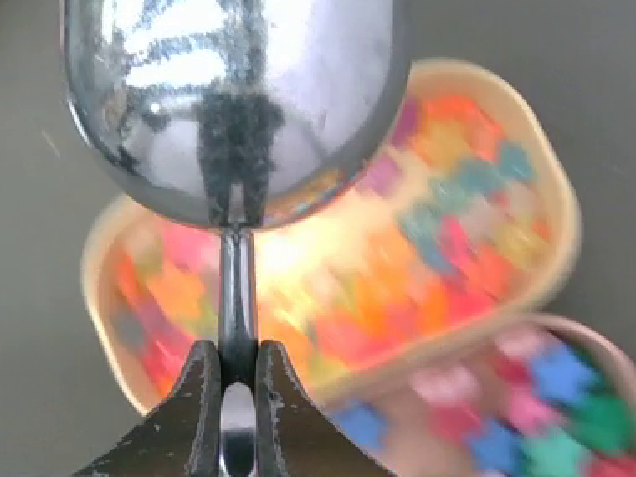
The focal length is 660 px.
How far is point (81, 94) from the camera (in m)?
0.109
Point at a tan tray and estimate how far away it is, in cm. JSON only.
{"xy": [434, 76], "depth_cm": 25.7}
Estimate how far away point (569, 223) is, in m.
0.242
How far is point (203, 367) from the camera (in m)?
0.127
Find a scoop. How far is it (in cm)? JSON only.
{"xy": [236, 52], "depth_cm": 9.9}
